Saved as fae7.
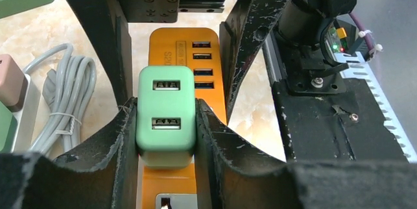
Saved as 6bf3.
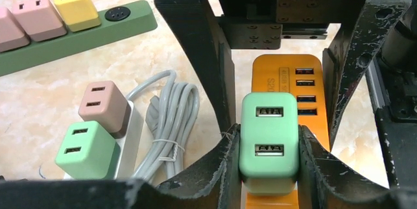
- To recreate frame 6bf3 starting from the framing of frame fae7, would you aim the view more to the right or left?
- left
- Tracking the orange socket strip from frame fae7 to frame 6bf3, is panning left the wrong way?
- yes
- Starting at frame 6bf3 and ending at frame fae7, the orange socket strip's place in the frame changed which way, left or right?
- left
